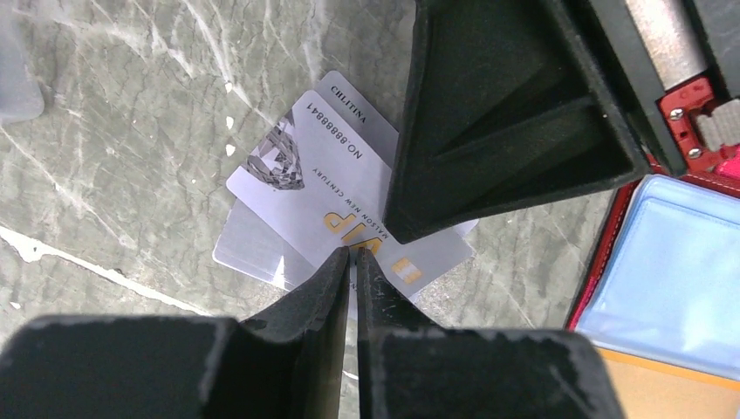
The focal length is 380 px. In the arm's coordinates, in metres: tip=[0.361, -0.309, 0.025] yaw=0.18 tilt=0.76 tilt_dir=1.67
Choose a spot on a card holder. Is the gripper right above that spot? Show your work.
Card holder: pixel (661, 310)
Where the gripper would land: (353, 250)
Error right in the image ~ 0.142 m
Error up in the image ~ -0.030 m
Image right, in the arm's axes = (cos(yaw), sin(yaw)) = (cos(0.18), sin(0.18)) = (0.984, 0.179)
Image up, in the arm's axes = (-sin(yaw), cos(yaw)) = (-0.179, 0.984)
Move = error right * image right + error up * image up = 0.142 * (0.984, 0.179) + (-0.030) * (-0.179, 0.984) = (0.145, -0.004) m
Target = tip + move = (0.361, -0.309) + (0.145, -0.004) = (0.506, -0.313) m
Distance to move = sqrt(0.145**2 + (-0.004)**2) = 0.145 m
Lined up (within 0.02 m)? 0.145 >= 0.02, so no
